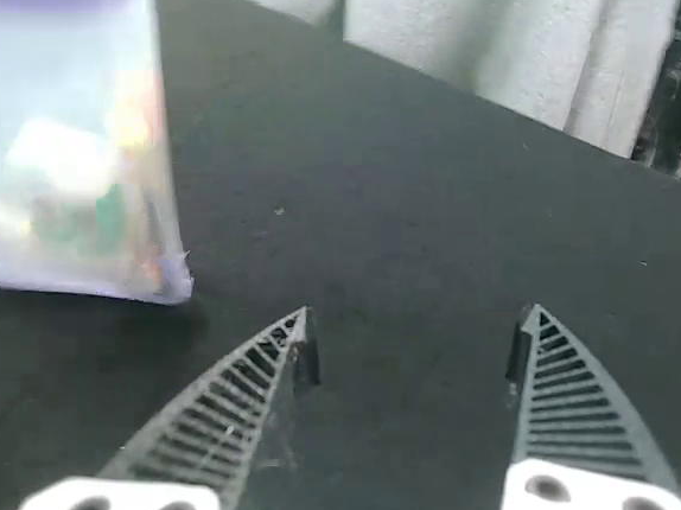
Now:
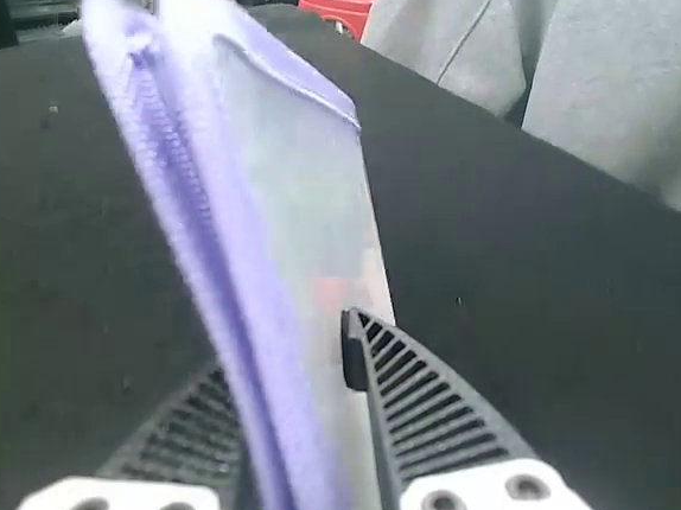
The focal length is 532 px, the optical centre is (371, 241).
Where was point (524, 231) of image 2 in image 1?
[342, 130]
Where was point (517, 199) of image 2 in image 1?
[334, 100]
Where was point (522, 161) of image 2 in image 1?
[338, 61]
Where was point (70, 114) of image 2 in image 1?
out of view
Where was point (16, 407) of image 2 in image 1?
out of view
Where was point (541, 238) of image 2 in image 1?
[358, 134]
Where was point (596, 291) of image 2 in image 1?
[407, 174]
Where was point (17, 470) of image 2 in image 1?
out of view
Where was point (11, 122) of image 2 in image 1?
out of view
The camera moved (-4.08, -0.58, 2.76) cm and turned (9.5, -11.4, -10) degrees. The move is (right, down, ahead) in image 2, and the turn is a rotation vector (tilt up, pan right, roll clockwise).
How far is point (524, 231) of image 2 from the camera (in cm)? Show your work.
In image 1: (342, 130)
Lens distortion: small
Corrected for the turn = (342, 130) rotated by (-9.5, 11.4, 10) degrees = (460, 225)
Parallax in x = 460 - 524 = -64 px
Pixels from centre = 460 - 371 = 89 px
Depth = (focal length * move right - pixels from centre * move ahead) / parallax = (532 * (-4.08) - 89 * 2.76) / (-64) = (-2170.56 - 245.64) / (-64) = -2416.2 / (-64) = 37.8 cm
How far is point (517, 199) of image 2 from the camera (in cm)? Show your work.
In image 1: (334, 100)
Lens distortion: small
Corrected for the turn = (334, 100) rotated by (-9.5, 11.4, 10) degrees = (457, 195)
Parallax in x = 457 - 517 = -60 px
Pixels from centre = 457 - 371 = 86 px
Depth = (focal length * move right - pixels from centre * move ahead) / parallax = (532 * (-4.08) - 86 * 2.76) / (-60) = (-2170.56 - 237.36) / (-60) = -2407.92 / (-60) = 40.1 cm
